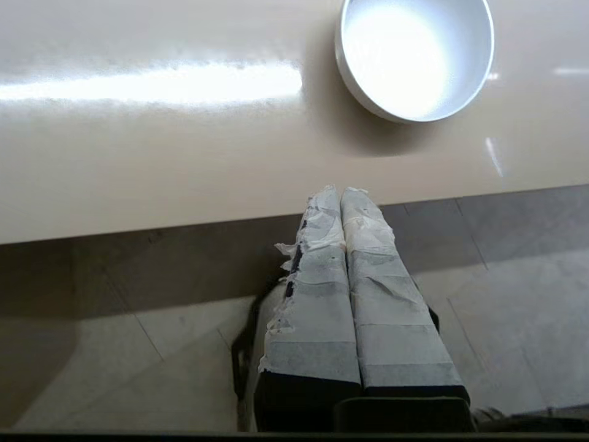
1. Tell me the distance between the surface at (175,325) and the surface at (14,78). Round it. Say it as you would aloud.
One hundred three centimetres.
2. What is the distance between the camera and the surface at (46,231)? Round it. Say it as you would aloud.
Twenty-nine centimetres.
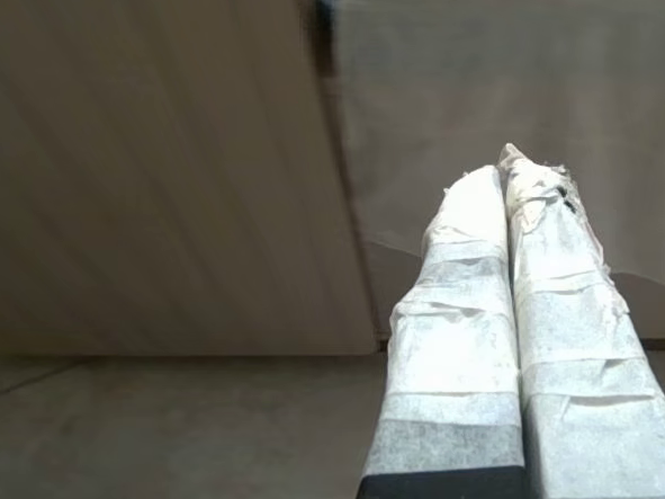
3. Tell me the distance between the surface at (59,498) and the surface at (192,229). Round it. Say it as you would aloud.
Thirty-six centimetres.
4. What is the distance between the camera and the surface at (59,498)? Round it. Say it as you would aloud.
Seventy-two centimetres.
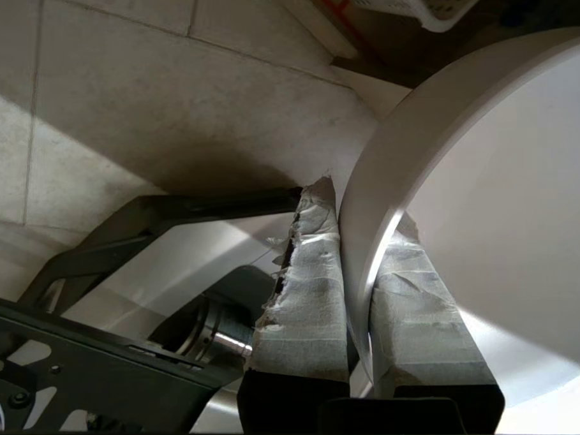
5. Tell me the distance between the surface at (161,168) and the surface at (133,92). Round it. Say it as you would aloud.
Twelve centimetres.
6. What is the distance between the camera and the surface at (571,312)? Round it. Say it as you would aloud.
Fourteen centimetres.
